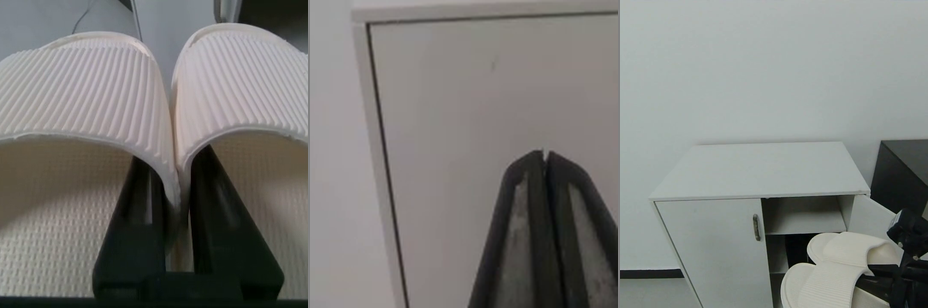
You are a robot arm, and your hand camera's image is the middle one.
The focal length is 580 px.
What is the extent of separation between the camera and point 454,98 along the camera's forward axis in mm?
370

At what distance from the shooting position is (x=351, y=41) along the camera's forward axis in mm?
612

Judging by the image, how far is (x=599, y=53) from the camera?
36.5 cm

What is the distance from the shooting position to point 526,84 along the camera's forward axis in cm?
37.0

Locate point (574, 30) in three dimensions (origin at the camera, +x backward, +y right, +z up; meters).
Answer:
(-0.354, 0.067, 0.074)

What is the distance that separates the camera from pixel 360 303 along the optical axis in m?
0.814

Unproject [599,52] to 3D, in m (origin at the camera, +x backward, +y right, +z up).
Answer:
(-0.364, 0.084, 0.063)

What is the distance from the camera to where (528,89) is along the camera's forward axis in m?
0.373

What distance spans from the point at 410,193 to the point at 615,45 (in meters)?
0.167

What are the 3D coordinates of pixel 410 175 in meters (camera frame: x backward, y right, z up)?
(-0.398, -0.036, -0.015)

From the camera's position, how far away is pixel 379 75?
357 millimetres

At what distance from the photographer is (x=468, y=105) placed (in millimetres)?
374

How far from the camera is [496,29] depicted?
350 millimetres
